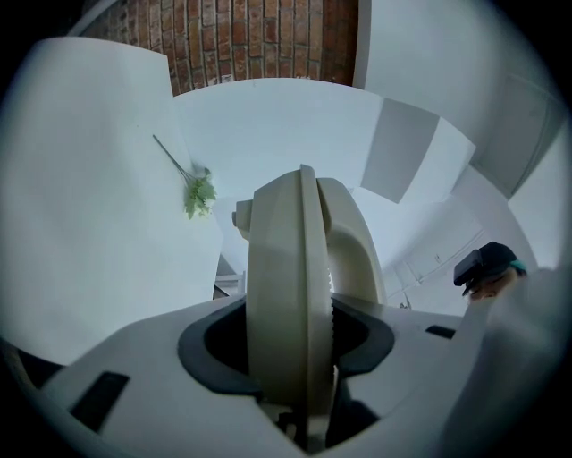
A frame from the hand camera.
Query: Find the green sprig and give the pixel.
Result: (198, 191)
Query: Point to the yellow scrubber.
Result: There isn't a yellow scrubber in this view.
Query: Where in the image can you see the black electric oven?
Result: I can't see the black electric oven here.
